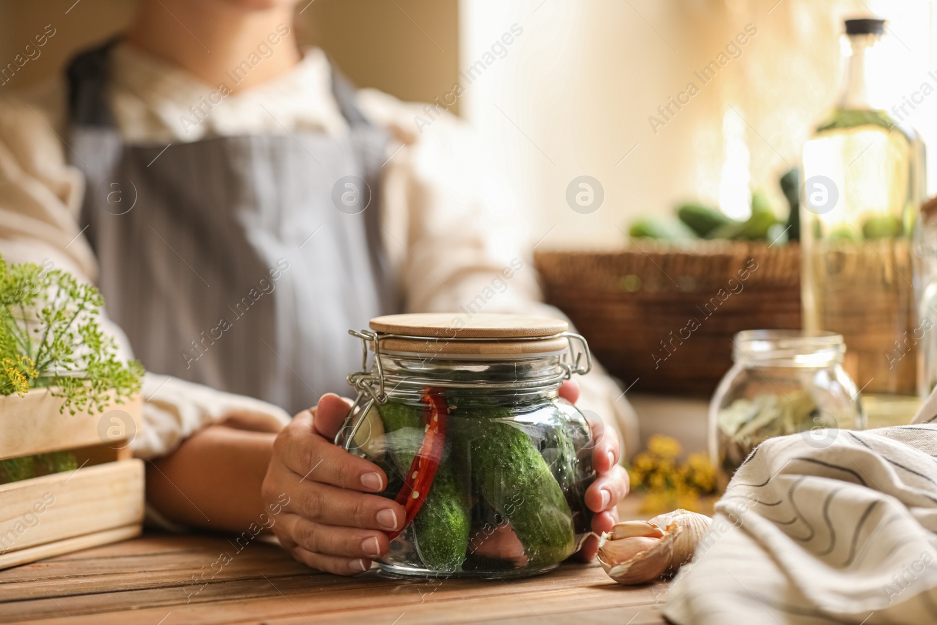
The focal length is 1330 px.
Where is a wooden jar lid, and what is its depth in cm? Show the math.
Location: (471, 328)
Endpoints: (372, 328), (567, 341)
Apparent size = sqrt((567 - 372)**2 + (341 - 328)**2) = 195 px
Real size ~ 10.1 cm
Distance = focal length * real size / apparent size = 1330 * 10.1 / 195 = 68.9 cm
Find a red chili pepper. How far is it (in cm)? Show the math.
Location: (424, 457)
Endpoints: (393, 538), (441, 395)
Apparent size = sqrt((441 - 393)**2 + (538 - 395)**2) = 151 px
Real size ~ 7.6 cm
Distance = focal length * real size / apparent size = 1330 * 7.6 / 151 = 66.9 cm
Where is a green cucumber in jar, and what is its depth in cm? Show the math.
Location: (440, 499)
Endpoints: (395, 402), (457, 569)
Apparent size = sqrt((457 - 395)**2 + (569 - 402)**2) = 178 px
Real size ~ 8.9 cm
Distance = focal length * real size / apparent size = 1330 * 8.9 / 178 = 66.5 cm
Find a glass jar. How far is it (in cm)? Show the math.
Location: (474, 441)
Endpoints: (433, 316), (519, 574)
Apparent size = sqrt((519 - 433)**2 + (574 - 316)**2) = 272 px
Real size ~ 14.0 cm
Distance = focal length * real size / apparent size = 1330 * 14.0 / 272 = 68.5 cm
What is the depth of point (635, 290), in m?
1.212
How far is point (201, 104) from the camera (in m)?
1.197
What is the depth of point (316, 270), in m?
1.182
